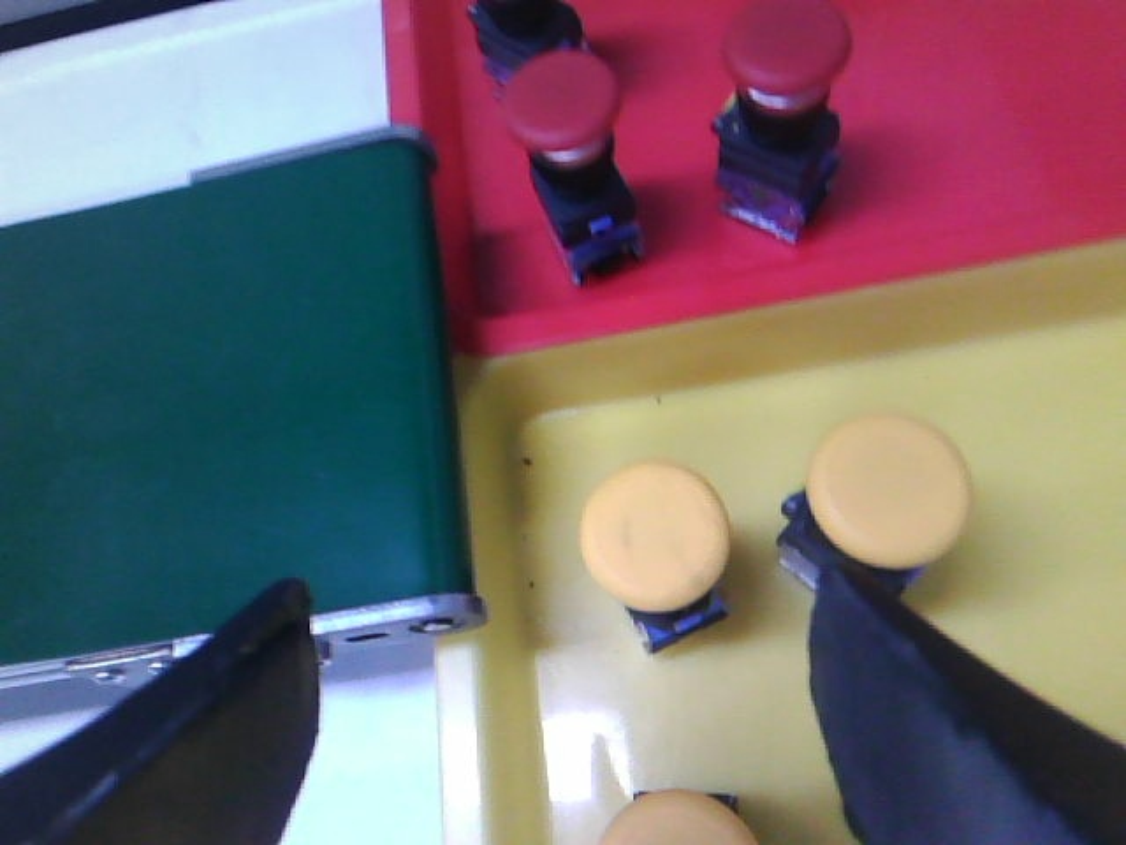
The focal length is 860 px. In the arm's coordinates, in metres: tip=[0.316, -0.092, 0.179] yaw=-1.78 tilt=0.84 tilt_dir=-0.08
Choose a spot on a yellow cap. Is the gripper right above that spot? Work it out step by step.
Yellow cap: at (655, 532)
Where the gripper would land: (657, 753)
Error right in the image ~ 0.007 m
Error up in the image ~ 0.043 m
Image right, in the arm's axes = (cos(yaw), sin(yaw)) = (cos(-1.78), sin(-1.78)) = (-0.208, -0.978)
Image up, in the arm's axes = (-sin(yaw), cos(yaw)) = (0.978, -0.208)
Move = error right * image right + error up * image up = 0.007 * (-0.208, -0.978) + 0.043 * (0.978, -0.208) = (0.041, -0.016) m
Target = tip + move = (0.316, -0.092) + (0.041, -0.016) = (0.357, -0.108) m
Distance to move = sqrt(0.041**2 + (-0.016)**2) = 0.044 m
Lined up (within 0.02 m)? 0.044 >= 0.02, so no
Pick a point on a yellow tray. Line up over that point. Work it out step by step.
Yellow tray: at (565, 720)
Where the gripper would land: (657, 753)
Error right in the image ~ -0.028 m
Error up in the image ~ 0.009 m
Image right, in the arm's axes = (cos(yaw), sin(yaw)) = (cos(-1.78), sin(-1.78)) = (-0.208, -0.978)
Image up, in the arm's axes = (-sin(yaw), cos(yaw)) = (0.978, -0.208)
Move = error right * image right + error up * image up = -0.028 * (-0.208, -0.978) + 0.009 * (0.978, -0.208) = (0.015, 0.026) m
Target = tip + move = (0.316, -0.092) + (0.015, 0.026) = (0.331, -0.066) m
Distance to move = sqrt(0.015**2 + 0.026**2) = 0.030 m
Lined up already (within 0.02 m)? 0.030 >= 0.02, so no
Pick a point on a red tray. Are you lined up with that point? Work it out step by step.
Red tray: at (982, 110)
Where the gripper would land: (657, 753)
Error right in the image ~ 0.138 m
Error up in the image ~ 0.223 m
Image right, in the arm's axes = (cos(yaw), sin(yaw)) = (cos(-1.78), sin(-1.78)) = (-0.208, -0.978)
Image up, in the arm's axes = (-sin(yaw), cos(yaw)) = (0.978, -0.208)
Move = error right * image right + error up * image up = 0.138 * (-0.208, -0.978) + 0.223 * (0.978, -0.208) = (0.189, -0.181) m
Target = tip + move = (0.316, -0.092) + (0.189, -0.181) = (0.505, -0.273) m
Distance to move = sqrt(0.189**2 + (-0.181)**2) = 0.262 m
Lined up (within 0.02 m)? 0.262 >= 0.02, so no
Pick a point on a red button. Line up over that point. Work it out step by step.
Red button: at (560, 97)
Where the gripper would land: (657, 753)
Error right in the image ~ -0.013 m
Error up in the image ~ 0.180 m
Image right, in the arm's axes = (cos(yaw), sin(yaw)) = (cos(-1.78), sin(-1.78)) = (-0.208, -0.978)
Image up, in the arm's axes = (-sin(yaw), cos(yaw)) = (0.978, -0.208)
Move = error right * image right + error up * image up = -0.013 * (-0.208, -0.978) + 0.180 * (0.978, -0.208) = (0.179, -0.025) m
Target = tip + move = (0.316, -0.092) + (0.179, -0.025) = (0.495, -0.117) m
Distance to move = sqrt(0.179**2 + (-0.025)**2) = 0.181 m
Lined up already (within 0.02 m)? 0.181 >= 0.02, so no
